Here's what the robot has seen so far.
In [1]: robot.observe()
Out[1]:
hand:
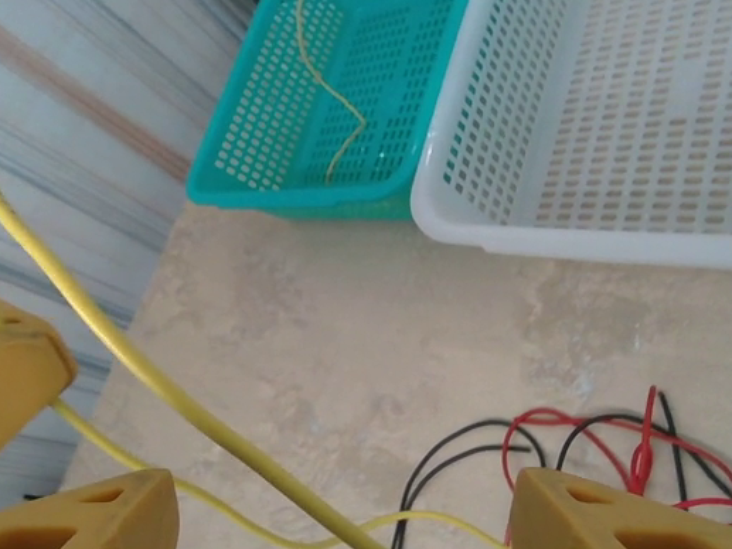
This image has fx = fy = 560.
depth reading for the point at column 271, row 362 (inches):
20.9
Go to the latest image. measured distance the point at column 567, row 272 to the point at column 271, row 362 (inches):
11.0
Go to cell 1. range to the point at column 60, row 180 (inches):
26.2
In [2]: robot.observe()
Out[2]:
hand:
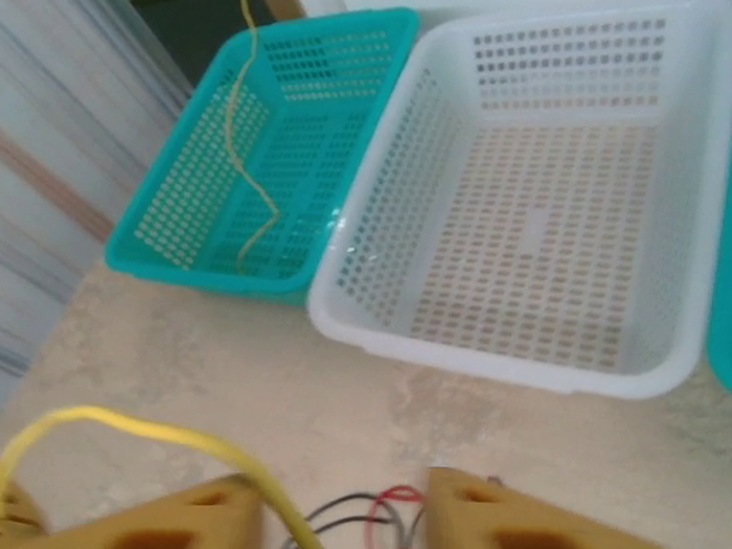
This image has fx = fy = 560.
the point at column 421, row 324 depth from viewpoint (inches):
19.9
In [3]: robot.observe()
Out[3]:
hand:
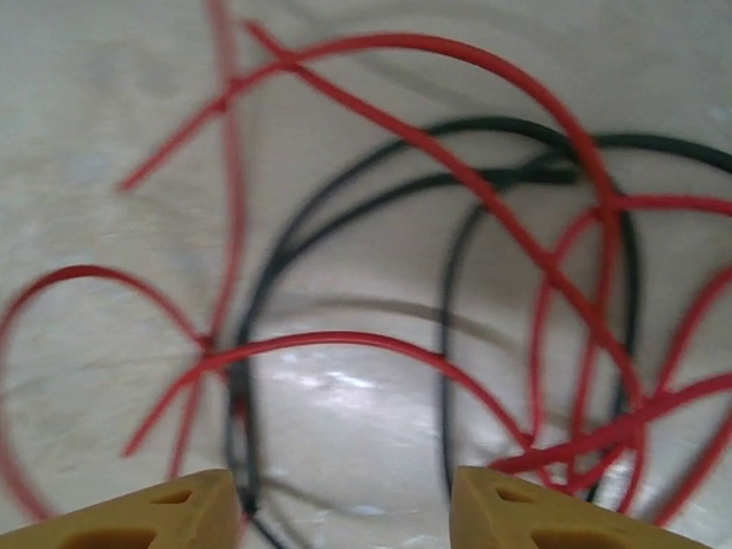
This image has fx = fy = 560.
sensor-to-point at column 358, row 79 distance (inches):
5.5
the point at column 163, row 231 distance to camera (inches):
6.4
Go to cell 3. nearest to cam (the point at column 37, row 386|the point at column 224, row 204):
point at column 224, row 204
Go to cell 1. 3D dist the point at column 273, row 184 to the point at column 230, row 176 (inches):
2.2
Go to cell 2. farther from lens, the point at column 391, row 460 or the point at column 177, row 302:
point at column 177, row 302
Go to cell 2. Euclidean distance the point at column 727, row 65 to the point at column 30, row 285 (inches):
31.5
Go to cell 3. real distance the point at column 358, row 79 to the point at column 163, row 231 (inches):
2.8
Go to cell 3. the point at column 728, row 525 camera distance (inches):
5.3
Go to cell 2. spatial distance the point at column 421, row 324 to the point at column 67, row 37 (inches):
24.4
